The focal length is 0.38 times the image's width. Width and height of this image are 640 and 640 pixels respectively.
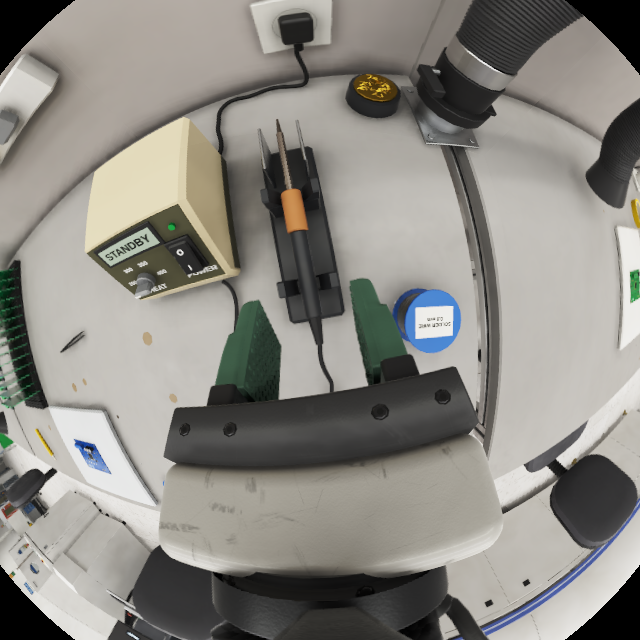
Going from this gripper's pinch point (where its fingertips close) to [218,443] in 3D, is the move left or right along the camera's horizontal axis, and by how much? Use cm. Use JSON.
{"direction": "left", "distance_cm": 2.5}

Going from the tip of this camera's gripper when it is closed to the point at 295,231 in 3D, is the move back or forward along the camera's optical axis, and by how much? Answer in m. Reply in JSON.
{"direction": "forward", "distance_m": 0.061}

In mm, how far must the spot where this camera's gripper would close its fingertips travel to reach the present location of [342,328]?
142

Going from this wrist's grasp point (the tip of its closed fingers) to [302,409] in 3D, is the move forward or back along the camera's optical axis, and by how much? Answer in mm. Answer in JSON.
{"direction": "back", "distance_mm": 67}

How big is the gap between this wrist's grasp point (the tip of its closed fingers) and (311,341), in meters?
0.144

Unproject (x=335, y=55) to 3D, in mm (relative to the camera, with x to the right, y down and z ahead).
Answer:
(21, -354, 185)

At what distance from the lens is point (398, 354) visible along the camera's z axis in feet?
0.258

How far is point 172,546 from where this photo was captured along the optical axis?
0.036m

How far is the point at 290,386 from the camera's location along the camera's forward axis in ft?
0.923

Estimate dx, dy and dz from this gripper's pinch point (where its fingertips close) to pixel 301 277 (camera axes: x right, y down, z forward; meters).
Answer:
(-0.011, -0.034, 0.068)

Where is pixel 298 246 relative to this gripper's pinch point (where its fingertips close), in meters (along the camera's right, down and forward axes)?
(-0.013, -0.059, 0.063)

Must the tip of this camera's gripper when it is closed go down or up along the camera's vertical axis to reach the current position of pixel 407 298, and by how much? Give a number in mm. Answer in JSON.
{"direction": "up", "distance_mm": 22}

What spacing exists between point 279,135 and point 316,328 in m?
0.185

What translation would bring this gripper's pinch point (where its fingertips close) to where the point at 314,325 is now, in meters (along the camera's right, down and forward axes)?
(0.000, 0.006, 0.076)

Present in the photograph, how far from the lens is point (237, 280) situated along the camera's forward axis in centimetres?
26.4

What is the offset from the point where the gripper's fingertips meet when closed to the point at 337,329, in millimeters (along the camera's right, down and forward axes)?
(24, 12, 139)

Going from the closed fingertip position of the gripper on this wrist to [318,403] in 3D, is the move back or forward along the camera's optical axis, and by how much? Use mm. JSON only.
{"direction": "back", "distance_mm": 66}

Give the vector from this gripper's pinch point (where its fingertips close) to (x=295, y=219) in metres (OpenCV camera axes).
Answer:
(-0.016, -0.081, 0.057)
